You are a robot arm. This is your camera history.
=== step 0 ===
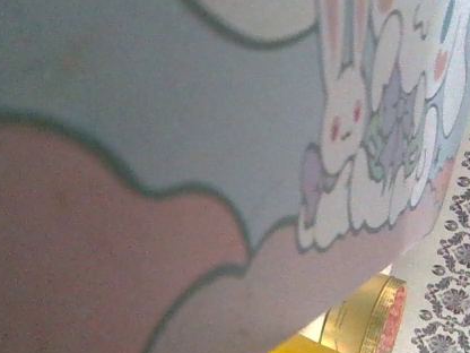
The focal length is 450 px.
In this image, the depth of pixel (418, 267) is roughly 0.62m.
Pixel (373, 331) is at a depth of 0.34m.
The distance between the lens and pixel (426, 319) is 0.60m.
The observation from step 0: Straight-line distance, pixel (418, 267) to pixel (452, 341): 0.09m.
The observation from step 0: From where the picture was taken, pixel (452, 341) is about 0.59m away.
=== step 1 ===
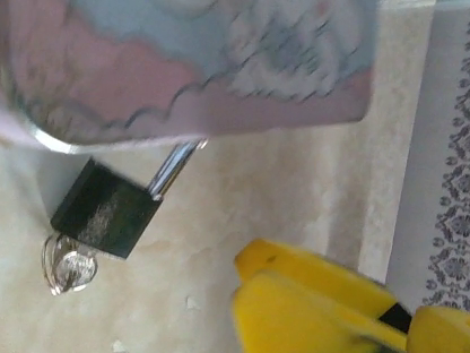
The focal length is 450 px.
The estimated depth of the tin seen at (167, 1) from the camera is 0.09m.
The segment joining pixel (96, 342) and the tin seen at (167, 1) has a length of 0.15m.
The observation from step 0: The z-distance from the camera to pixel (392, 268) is 0.63m.
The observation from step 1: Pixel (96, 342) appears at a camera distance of 0.18m.
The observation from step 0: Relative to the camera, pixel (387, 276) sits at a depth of 0.38m.
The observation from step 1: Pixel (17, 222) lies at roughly 0.14m from the camera.
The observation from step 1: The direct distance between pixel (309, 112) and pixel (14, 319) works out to 0.12m.
